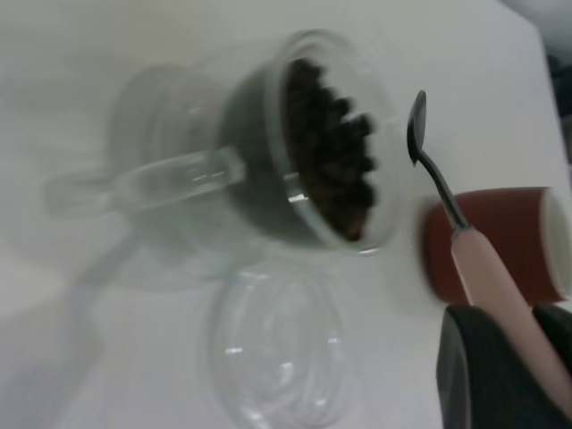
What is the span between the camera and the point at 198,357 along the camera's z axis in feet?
0.787

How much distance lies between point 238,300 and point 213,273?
0.065ft

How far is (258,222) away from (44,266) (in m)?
0.077

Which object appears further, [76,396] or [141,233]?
[141,233]

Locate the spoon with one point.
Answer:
(474, 259)

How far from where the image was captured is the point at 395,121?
41.8 centimetres

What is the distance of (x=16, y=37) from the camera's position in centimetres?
20.0

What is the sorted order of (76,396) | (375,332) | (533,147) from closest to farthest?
1. (76,396)
2. (375,332)
3. (533,147)

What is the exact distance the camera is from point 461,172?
1.634 feet

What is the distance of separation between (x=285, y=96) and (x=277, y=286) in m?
0.124

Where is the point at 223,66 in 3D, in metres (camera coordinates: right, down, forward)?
(-0.035, -0.079, 0.281)

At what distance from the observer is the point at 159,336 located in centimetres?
22.6

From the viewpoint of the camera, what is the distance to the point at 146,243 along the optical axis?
0.228 m

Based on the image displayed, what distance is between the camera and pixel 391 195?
0.394 metres

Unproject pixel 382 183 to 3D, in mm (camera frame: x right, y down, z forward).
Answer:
(64, -26, 386)

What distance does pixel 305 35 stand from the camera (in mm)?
333

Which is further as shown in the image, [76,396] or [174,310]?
[174,310]

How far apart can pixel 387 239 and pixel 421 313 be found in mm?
66
